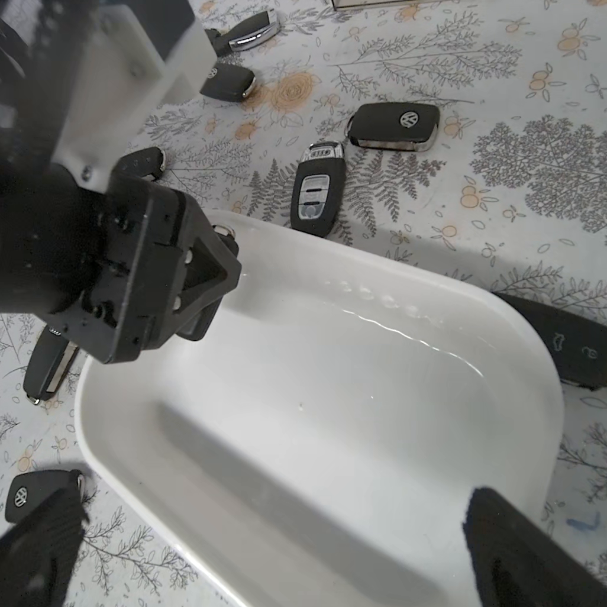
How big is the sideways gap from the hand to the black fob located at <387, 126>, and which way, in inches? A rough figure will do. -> right: 3 inches
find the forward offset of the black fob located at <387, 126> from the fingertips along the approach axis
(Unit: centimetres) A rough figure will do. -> about 26 centimetres
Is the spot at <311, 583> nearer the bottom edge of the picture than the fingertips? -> yes
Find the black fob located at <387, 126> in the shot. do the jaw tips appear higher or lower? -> lower
